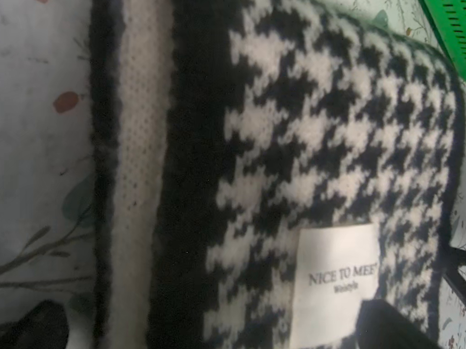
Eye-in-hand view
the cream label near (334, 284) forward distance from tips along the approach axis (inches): 0.8
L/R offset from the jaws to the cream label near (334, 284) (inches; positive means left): -1.9
